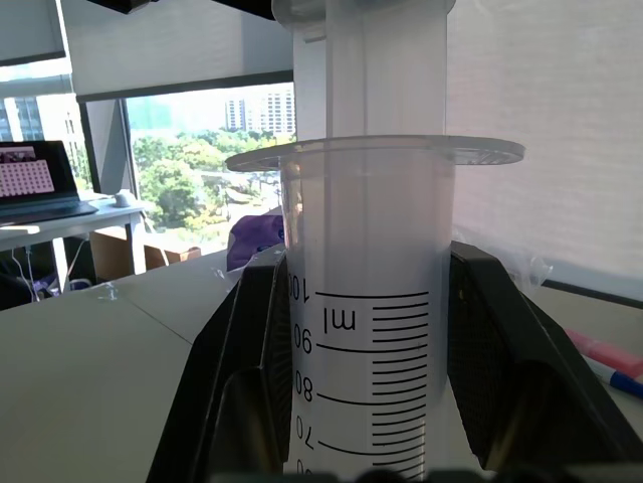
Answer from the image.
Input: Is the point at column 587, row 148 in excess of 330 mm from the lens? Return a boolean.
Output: True
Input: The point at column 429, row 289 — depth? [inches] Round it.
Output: 3 in
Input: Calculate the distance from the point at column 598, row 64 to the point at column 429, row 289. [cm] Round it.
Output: 64 cm
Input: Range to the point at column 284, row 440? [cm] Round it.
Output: 7 cm
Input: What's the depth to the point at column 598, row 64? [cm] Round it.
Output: 54 cm
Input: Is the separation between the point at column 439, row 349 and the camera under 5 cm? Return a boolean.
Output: False
